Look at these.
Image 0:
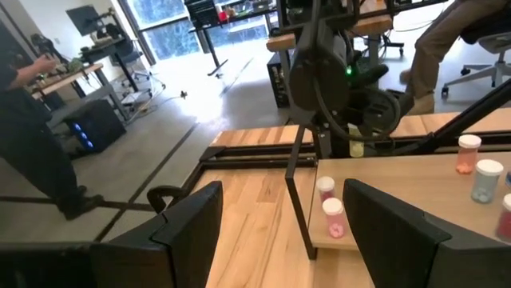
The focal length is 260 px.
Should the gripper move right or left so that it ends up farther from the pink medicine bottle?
Left
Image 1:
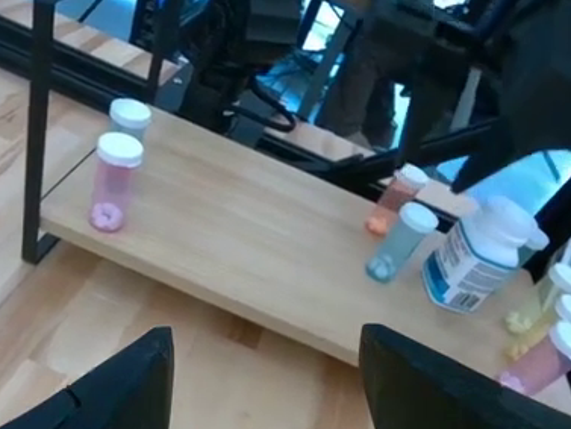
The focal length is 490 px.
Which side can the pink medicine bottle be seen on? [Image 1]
Left
